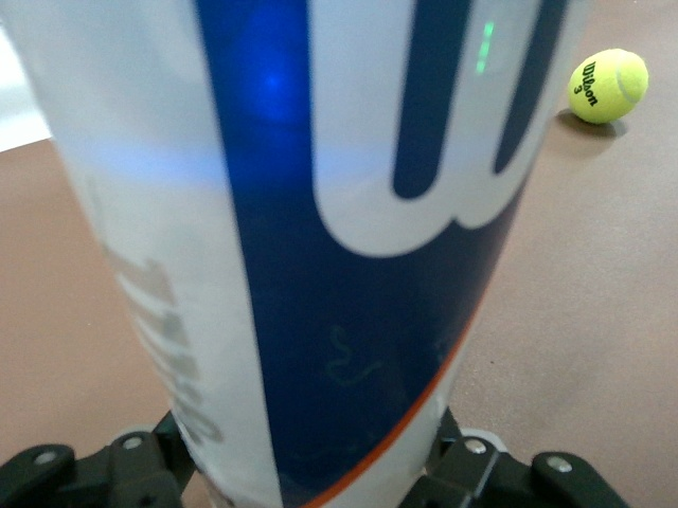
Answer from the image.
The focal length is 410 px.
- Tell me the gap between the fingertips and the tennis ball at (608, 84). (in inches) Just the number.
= 17.2
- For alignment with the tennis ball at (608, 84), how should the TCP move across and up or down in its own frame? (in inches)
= right: 10.8, up: 8.4
